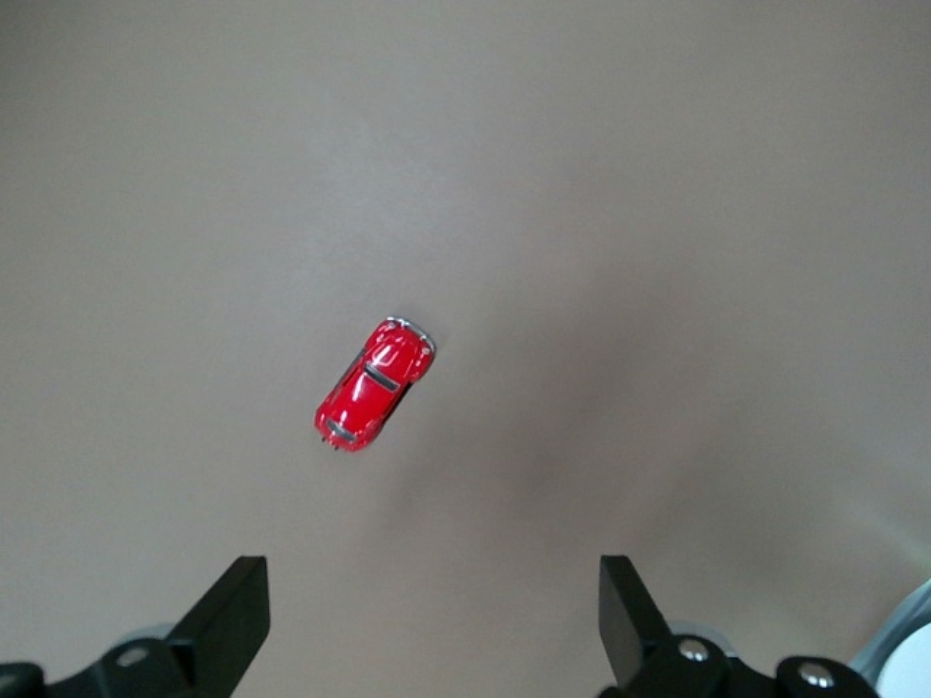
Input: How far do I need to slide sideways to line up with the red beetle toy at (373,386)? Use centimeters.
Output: I'd say 6.0 cm left.
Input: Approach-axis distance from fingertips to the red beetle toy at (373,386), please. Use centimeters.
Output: Close to 24.3 cm.
